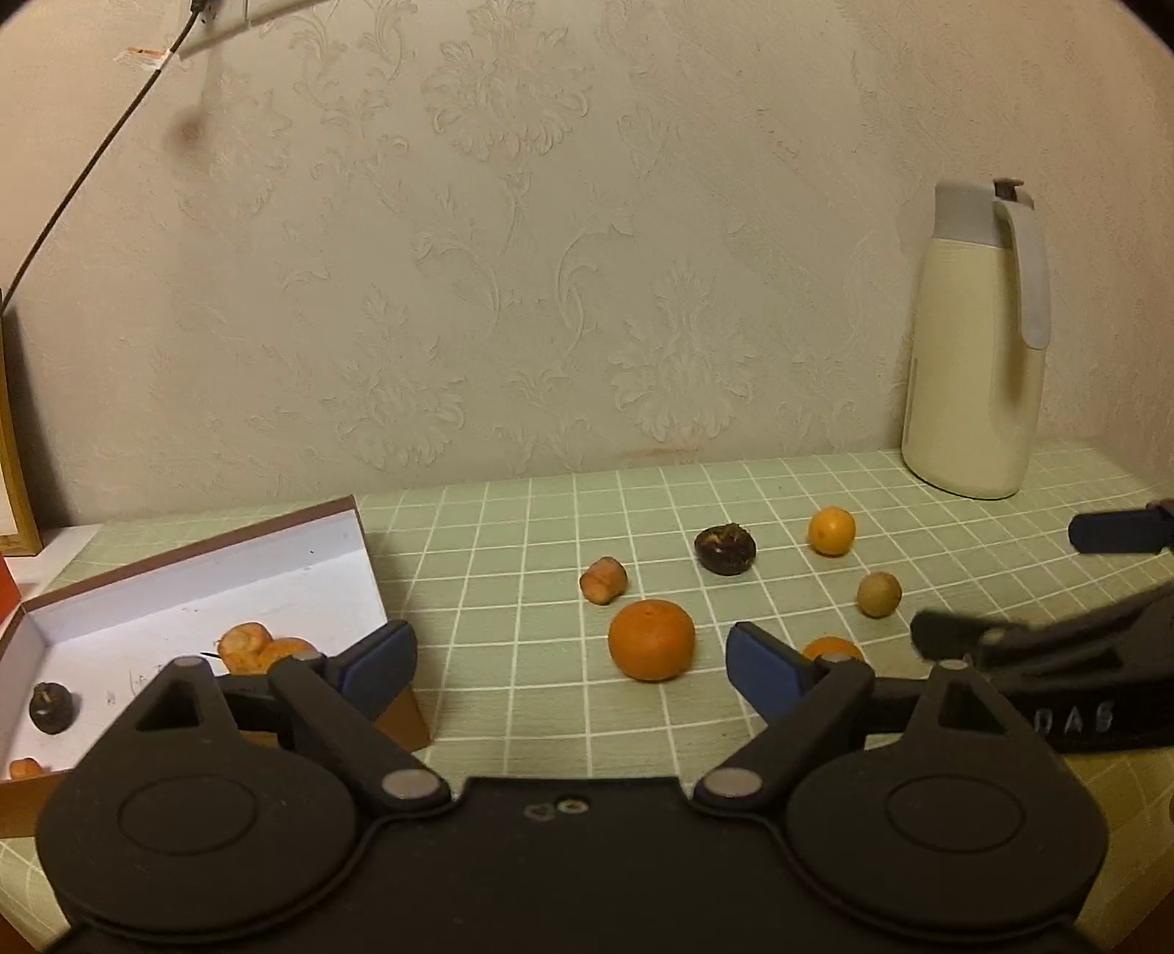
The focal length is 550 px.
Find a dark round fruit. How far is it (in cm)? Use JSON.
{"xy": [727, 548], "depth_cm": 33.3}
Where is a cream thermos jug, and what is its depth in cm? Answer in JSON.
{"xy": [984, 299], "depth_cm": 31.8}
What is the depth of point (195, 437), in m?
0.477
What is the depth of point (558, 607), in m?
0.328
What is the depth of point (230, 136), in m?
0.347
